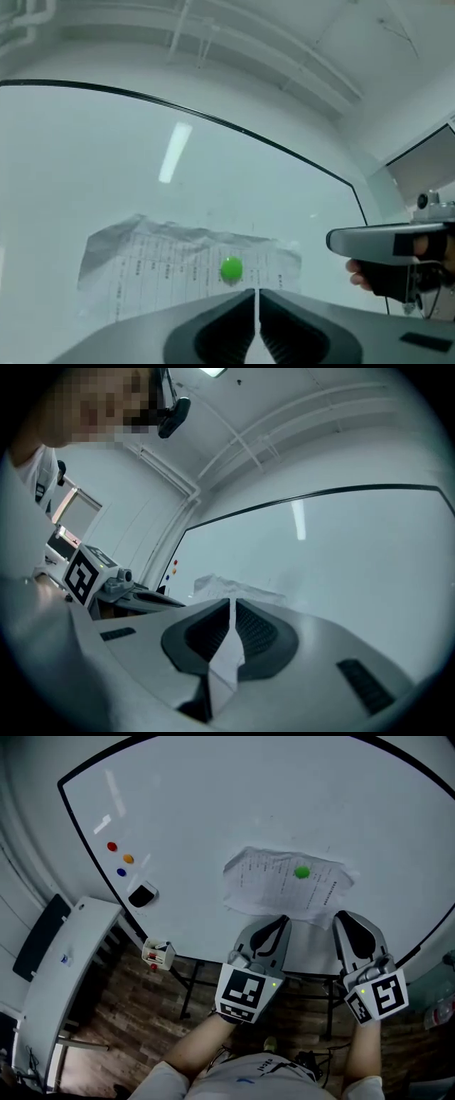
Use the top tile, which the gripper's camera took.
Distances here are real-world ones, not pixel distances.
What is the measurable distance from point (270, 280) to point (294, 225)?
130mm

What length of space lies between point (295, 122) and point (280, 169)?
1.365 metres

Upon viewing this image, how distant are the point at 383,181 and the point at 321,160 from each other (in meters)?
0.678

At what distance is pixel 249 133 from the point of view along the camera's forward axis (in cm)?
39.4

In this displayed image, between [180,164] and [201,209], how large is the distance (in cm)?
8.0

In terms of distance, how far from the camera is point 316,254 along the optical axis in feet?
0.879

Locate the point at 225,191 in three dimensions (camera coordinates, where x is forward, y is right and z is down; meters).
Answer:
(0.262, -0.005, 0.014)

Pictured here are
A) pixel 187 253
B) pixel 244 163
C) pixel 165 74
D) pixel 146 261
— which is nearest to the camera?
pixel 146 261

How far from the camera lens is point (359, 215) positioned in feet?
1.572

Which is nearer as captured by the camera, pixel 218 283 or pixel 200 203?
pixel 218 283

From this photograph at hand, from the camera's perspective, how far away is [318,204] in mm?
370

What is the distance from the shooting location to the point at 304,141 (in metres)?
1.313

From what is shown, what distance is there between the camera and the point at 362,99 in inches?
68.86

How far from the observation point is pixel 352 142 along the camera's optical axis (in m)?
1.811

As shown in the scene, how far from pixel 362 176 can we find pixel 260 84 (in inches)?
57.32

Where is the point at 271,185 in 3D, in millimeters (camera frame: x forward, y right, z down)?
(322, 90, 6)

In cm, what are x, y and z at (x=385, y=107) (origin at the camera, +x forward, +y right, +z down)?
(142.0, 195.7, -109.0)

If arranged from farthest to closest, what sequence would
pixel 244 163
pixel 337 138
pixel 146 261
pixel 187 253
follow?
pixel 337 138 → pixel 244 163 → pixel 187 253 → pixel 146 261

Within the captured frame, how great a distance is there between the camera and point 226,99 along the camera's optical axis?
1.208m

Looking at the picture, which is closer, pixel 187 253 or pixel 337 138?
pixel 187 253

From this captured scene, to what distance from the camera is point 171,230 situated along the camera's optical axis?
0.192 m

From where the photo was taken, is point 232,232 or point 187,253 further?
point 232,232

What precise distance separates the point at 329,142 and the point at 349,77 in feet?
3.686
